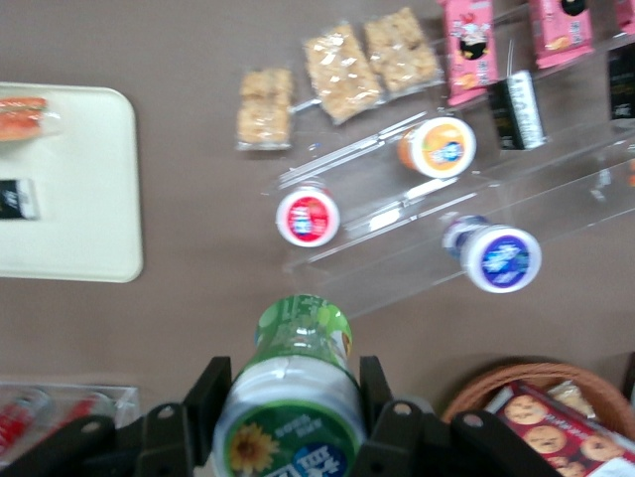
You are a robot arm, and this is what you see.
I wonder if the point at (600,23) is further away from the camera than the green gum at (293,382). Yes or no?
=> Yes
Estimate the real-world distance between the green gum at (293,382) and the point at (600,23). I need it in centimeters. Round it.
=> Around 59 cm
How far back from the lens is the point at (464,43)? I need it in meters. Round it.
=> Around 0.43 m
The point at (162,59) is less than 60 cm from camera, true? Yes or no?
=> Yes
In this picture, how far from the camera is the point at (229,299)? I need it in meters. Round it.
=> Around 0.57 m
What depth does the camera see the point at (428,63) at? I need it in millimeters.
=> Around 443 mm
